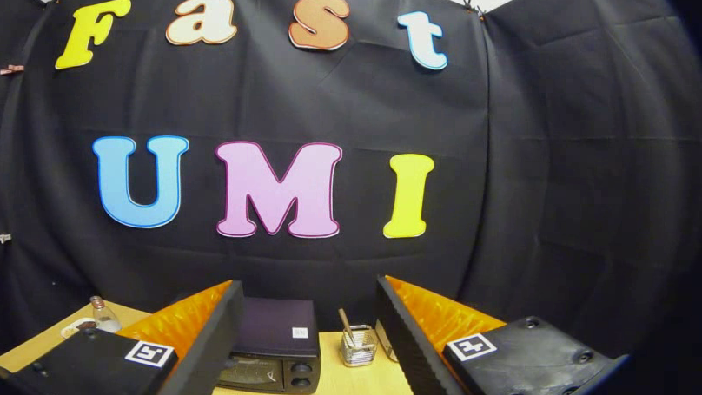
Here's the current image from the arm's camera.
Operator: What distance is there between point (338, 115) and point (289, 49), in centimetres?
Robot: 30.1 cm
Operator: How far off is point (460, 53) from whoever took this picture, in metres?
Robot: 0.968 m
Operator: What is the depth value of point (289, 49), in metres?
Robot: 0.782 m
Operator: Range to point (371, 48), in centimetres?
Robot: 86.0 cm
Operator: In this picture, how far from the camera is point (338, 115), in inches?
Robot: 33.5 in
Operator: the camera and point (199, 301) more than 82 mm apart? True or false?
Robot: true
